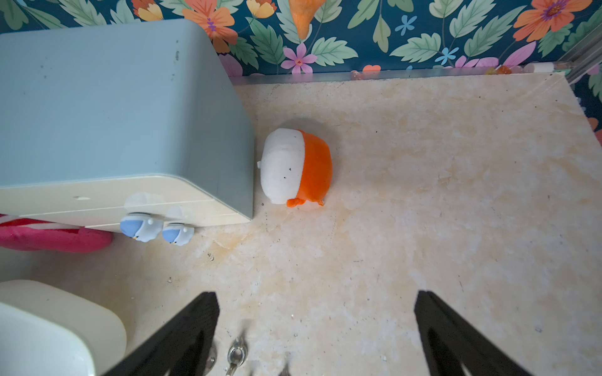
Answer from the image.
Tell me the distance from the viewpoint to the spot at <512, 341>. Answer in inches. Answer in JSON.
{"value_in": 9.3}
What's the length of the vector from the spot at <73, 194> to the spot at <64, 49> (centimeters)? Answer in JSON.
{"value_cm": 10.9}
